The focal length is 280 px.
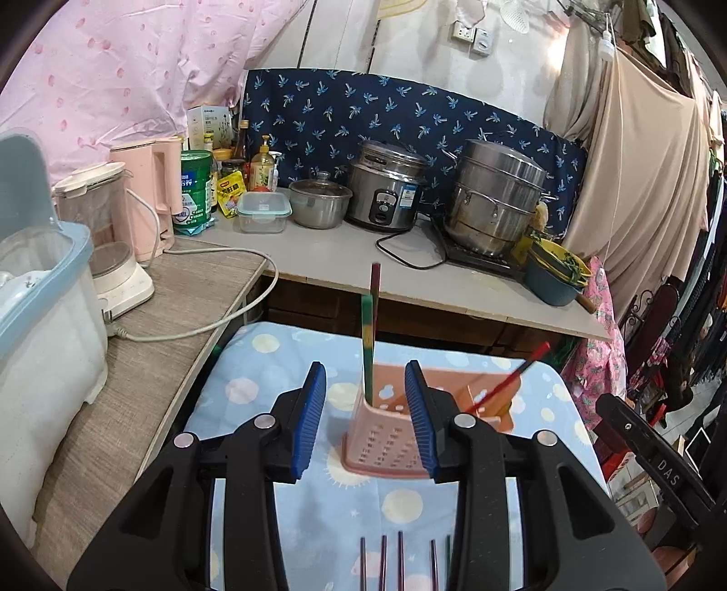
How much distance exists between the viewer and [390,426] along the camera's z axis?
0.23m

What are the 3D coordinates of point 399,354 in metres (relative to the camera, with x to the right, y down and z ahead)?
(0.061, 0.105, 0.484)

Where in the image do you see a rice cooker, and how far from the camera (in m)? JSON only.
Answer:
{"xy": [386, 191], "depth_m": 0.761}

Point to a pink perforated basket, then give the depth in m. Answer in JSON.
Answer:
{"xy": [386, 437], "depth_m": 0.242}

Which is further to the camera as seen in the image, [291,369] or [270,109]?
[270,109]

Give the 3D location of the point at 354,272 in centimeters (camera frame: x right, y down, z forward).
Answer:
(-2.3, -4.9, 61.9)

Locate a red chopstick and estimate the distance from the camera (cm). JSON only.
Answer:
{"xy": [505, 384], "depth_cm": 24.3}

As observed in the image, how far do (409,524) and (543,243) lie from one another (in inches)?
33.79

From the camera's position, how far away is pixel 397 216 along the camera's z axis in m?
0.81

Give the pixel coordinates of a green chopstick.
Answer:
(367,350)

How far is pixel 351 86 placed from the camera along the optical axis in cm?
80.5

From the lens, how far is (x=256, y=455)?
0.06 m

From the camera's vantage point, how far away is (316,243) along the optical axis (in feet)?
2.30

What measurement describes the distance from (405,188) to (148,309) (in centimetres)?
70.6

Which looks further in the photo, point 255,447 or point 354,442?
point 354,442

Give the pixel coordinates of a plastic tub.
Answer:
(41, 318)

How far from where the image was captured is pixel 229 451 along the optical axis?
0.06 m

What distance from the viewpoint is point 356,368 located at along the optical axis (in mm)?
440

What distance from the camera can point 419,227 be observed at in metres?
0.99

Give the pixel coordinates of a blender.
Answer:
(109, 246)

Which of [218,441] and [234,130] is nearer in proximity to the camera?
[218,441]

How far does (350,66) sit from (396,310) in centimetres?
96.2

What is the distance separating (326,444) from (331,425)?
0.03 metres
